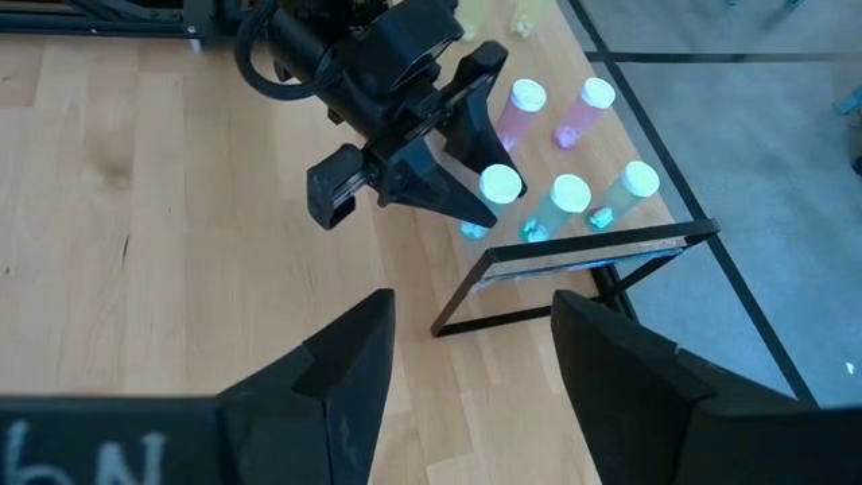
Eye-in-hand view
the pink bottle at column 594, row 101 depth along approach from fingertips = 11 in
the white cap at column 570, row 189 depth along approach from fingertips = 7 in
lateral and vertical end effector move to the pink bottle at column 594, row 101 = 5 in right, then 1 in up
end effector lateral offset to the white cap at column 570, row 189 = 3 in right
